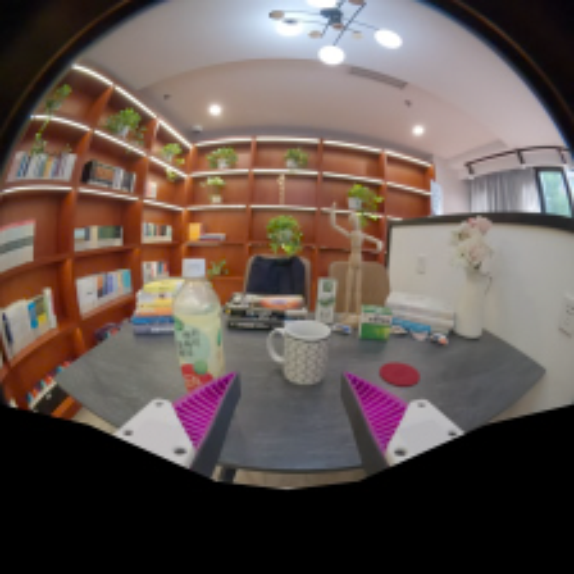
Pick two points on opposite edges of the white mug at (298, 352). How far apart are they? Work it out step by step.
Physical size ~ 11.3 cm
Edge pixels: (298, 321), (298, 383)
Size in pixels = 383 - 321 = 62 px
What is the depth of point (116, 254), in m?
1.61
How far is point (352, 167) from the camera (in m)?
2.47
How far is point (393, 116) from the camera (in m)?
1.65
